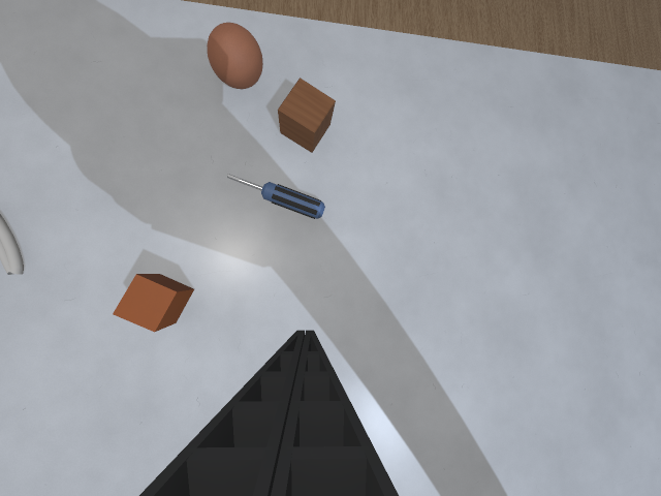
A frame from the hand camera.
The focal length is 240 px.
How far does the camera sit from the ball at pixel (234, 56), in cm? ~18.1 cm
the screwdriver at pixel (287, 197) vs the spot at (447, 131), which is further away the spot at (447, 131)
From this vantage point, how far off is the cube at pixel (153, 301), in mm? ~164 mm
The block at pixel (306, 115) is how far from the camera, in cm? ~18.8 cm
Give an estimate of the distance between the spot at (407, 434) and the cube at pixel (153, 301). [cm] ~22.9 cm
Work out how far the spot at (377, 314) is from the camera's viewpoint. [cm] ~21.4 cm
